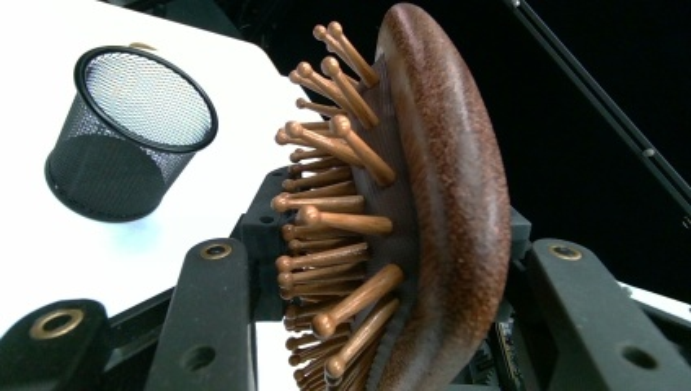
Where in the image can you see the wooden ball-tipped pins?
(333, 219)

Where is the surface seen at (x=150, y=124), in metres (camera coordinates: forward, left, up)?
(0.280, 0.155, 0.056)

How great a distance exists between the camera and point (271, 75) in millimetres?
573

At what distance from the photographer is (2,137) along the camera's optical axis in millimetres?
251

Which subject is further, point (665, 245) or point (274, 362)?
point (665, 245)

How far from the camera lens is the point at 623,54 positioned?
2.806 ft

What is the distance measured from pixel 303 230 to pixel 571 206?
3.593ft

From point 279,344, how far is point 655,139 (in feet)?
3.276

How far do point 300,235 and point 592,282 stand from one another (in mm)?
60

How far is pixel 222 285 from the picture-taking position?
0.066 metres

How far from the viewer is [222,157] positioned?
1.285ft

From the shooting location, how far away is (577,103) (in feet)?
3.035

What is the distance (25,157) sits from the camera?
253mm

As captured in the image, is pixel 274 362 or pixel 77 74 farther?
pixel 274 362

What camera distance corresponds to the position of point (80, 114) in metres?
0.211

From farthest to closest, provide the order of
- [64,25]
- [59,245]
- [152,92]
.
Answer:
[64,25], [152,92], [59,245]

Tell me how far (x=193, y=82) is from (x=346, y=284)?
0.801ft

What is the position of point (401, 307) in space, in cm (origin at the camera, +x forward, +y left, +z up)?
(7.2, -1.2, -2.3)
